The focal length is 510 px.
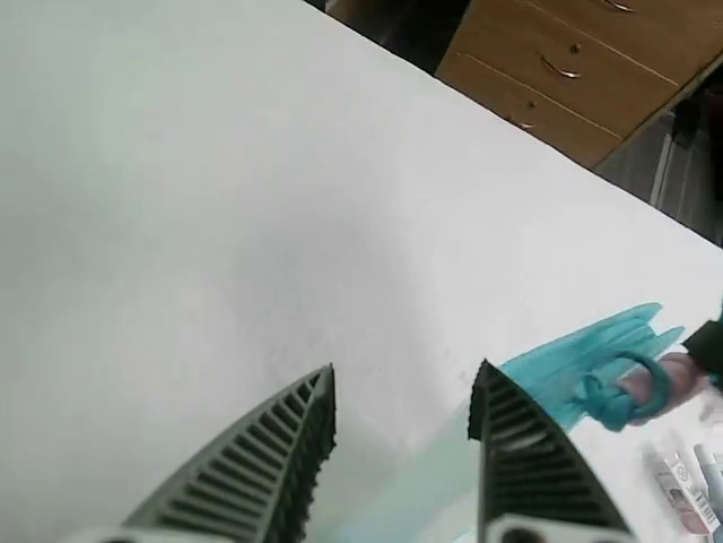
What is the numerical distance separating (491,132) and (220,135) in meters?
0.306

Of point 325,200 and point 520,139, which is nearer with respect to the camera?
point 325,200

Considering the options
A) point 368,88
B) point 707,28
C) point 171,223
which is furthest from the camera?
point 707,28

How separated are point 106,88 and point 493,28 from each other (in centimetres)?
102.8

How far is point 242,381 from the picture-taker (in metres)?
0.410

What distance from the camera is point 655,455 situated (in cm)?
45.4

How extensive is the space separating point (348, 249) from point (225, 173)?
14.0 cm

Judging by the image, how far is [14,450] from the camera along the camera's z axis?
0.358m

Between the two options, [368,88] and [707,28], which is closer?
[368,88]

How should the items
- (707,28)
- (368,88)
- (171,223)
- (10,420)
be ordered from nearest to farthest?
(10,420), (171,223), (368,88), (707,28)

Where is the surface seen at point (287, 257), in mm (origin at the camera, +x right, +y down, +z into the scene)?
(-68, -14, 470)

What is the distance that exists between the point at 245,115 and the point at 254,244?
152mm

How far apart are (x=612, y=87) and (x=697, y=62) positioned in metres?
0.182

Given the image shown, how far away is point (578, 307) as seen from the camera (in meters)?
0.516

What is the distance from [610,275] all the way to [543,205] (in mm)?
102

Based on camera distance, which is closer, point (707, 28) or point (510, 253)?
point (510, 253)

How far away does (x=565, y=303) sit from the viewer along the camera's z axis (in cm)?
51.4

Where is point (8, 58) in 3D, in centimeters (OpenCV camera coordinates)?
(-34.6, -21.0, 49.8)

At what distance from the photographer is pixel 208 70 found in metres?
0.545

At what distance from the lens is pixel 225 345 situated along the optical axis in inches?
16.55

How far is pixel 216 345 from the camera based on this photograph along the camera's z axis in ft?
1.374

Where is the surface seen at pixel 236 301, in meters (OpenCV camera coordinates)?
(-0.108, 0.024, 0.440)

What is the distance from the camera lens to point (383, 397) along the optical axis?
43.1cm
